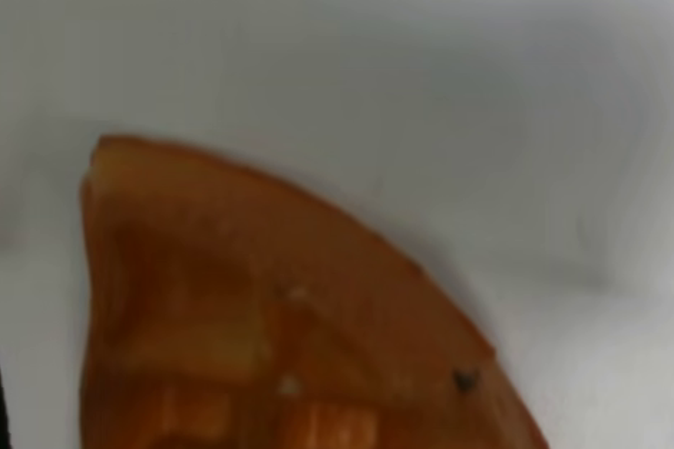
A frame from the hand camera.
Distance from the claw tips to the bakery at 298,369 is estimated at 0.010 metres.
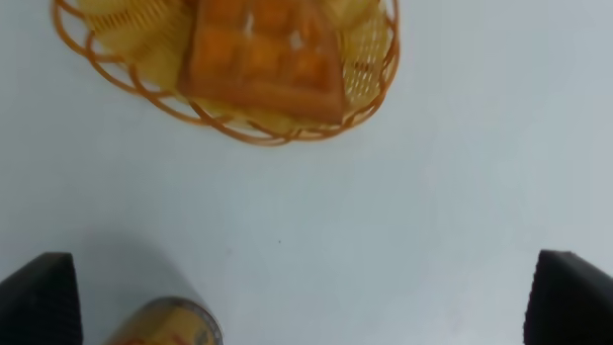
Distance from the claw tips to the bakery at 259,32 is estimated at 0.219 metres.
